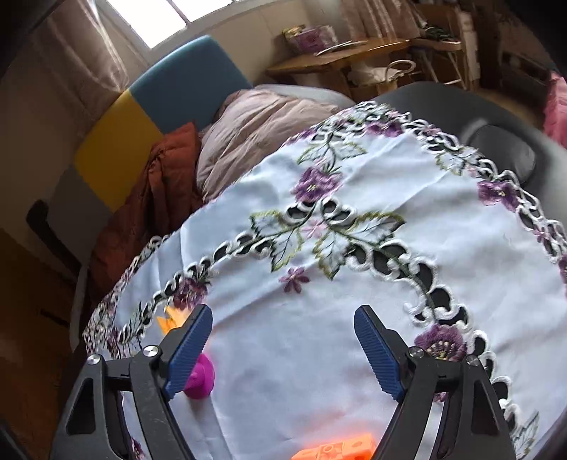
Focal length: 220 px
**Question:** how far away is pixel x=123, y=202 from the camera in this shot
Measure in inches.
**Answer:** 27.2

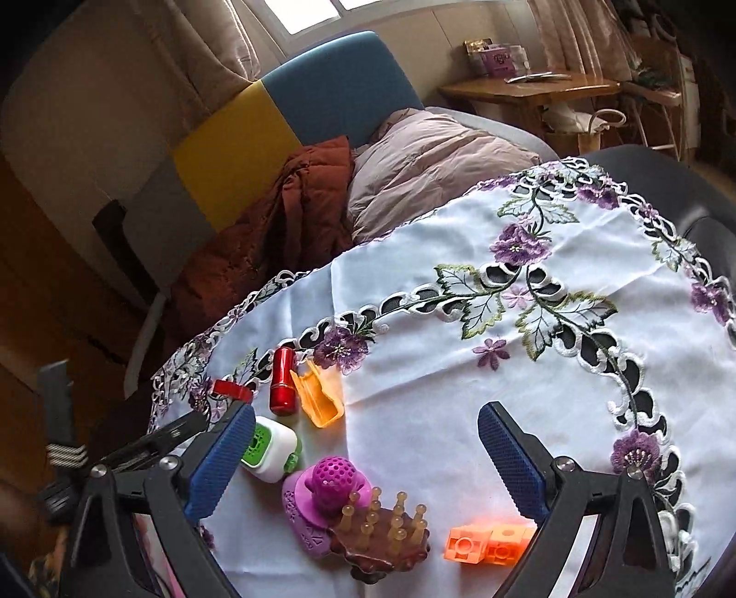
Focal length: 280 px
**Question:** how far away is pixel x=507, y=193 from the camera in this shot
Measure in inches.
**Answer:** 11.7

